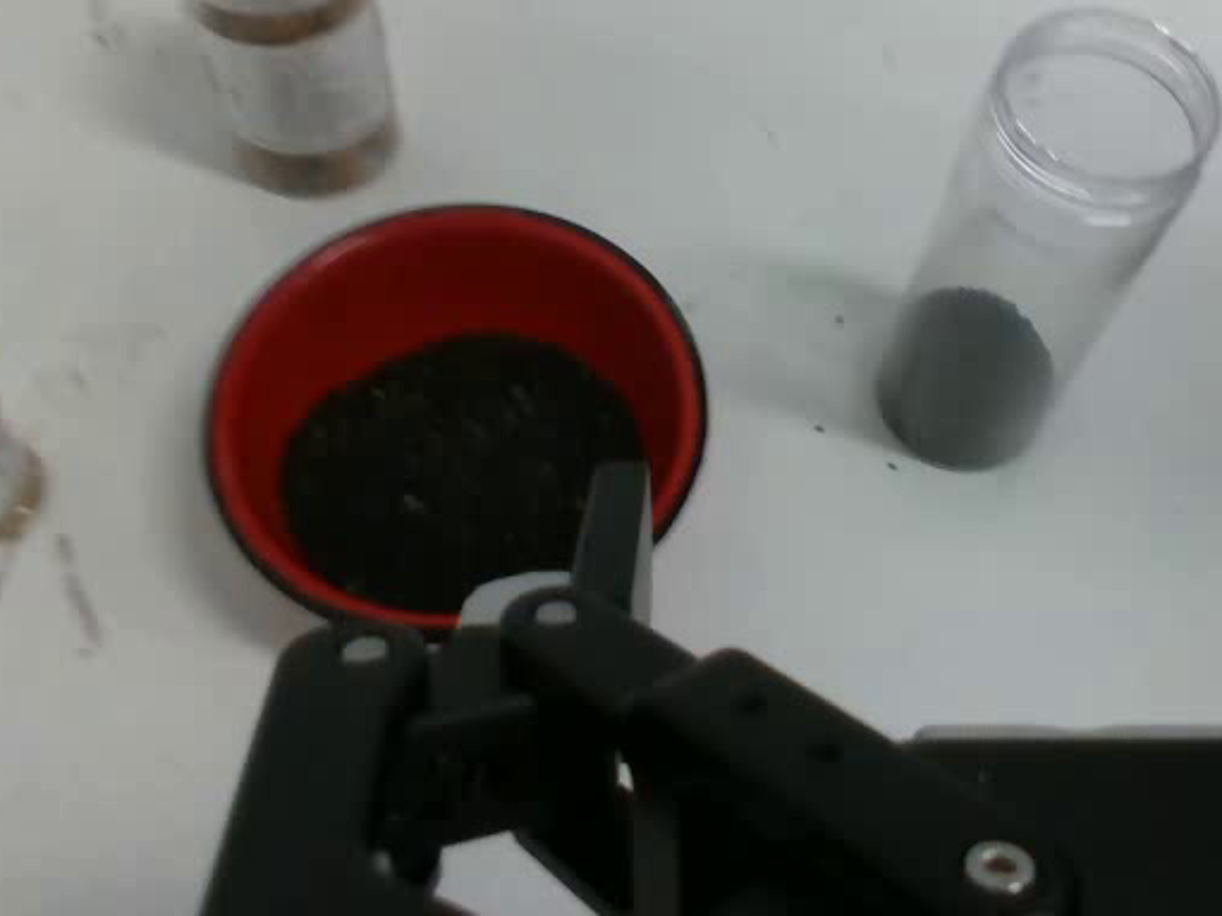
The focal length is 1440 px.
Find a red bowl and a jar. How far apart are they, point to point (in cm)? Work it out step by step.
Red bowl: pixel (412, 281), depth ≈ 50.7 cm
Jar: pixel (1094, 132), depth ≈ 41.3 cm
Difference across the image ≈ 21.8 cm
Depth difference = 50.7 - 41.3 = 9.4 cm
Distance = √(difference across the image² + depth difference²) = √(21.8² + 9.4²) = 23.7 cm
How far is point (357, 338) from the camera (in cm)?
50.8
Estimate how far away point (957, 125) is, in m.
0.61
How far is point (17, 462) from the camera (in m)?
0.47
